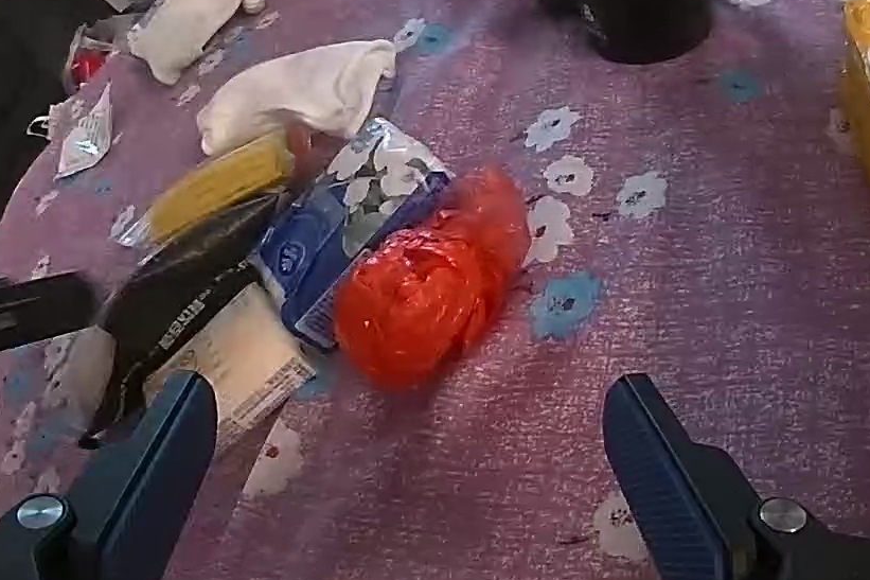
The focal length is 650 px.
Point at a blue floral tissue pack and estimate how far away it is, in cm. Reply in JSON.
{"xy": [385, 180], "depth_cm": 21.5}
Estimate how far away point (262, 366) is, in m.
0.211
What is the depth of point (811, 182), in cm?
17.7
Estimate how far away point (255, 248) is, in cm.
25.0
